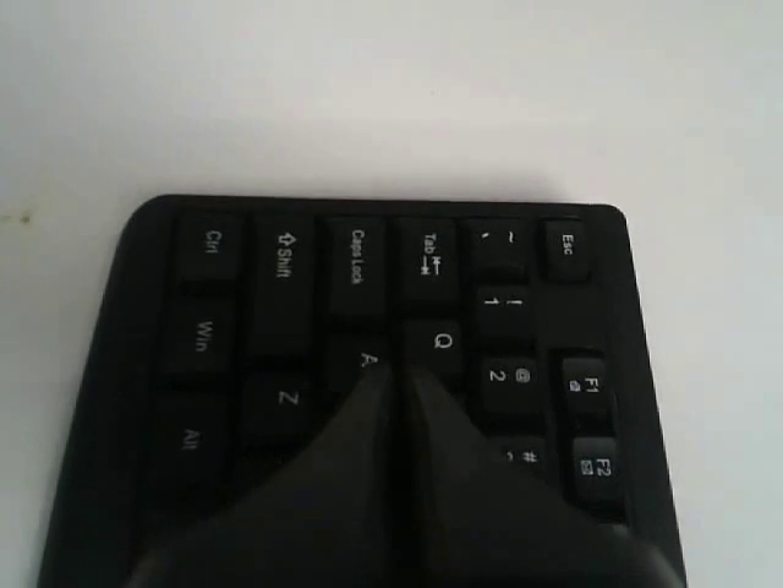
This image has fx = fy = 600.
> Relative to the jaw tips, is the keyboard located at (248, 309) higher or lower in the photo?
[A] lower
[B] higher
[B]
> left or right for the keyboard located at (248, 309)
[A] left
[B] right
[A]
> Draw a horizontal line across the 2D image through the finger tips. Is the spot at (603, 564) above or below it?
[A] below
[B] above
[A]
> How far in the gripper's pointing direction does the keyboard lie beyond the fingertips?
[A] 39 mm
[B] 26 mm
[A]
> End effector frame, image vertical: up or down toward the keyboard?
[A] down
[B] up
[B]
